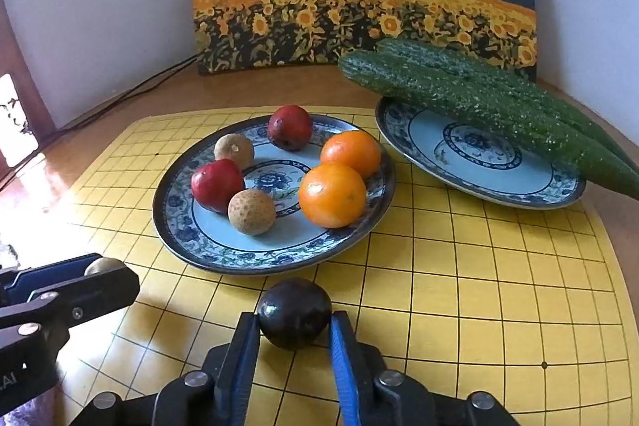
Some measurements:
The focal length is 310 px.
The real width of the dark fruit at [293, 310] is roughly 2.9 centimetres.
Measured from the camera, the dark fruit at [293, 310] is 11.1 centimetres away.
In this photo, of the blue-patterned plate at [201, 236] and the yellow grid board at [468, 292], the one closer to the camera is the yellow grid board.
